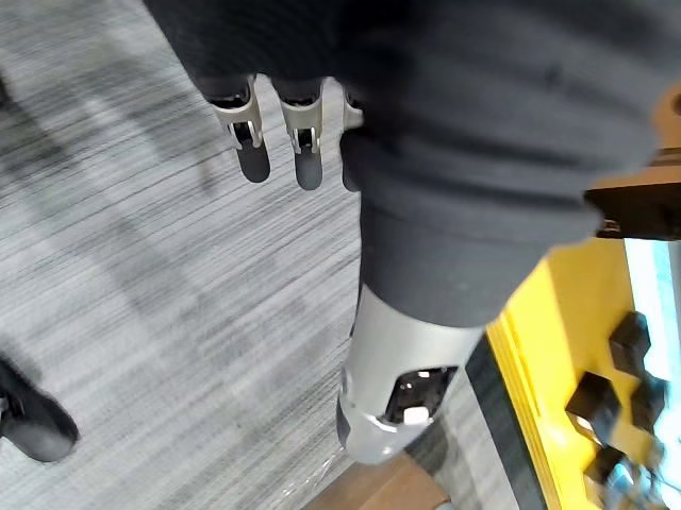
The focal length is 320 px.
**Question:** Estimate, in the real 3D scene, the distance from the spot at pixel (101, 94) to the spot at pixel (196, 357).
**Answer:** 15.8 inches

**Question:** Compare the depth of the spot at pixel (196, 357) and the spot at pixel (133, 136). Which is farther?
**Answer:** the spot at pixel (196, 357)

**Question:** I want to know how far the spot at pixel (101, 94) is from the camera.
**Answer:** 17.0 inches

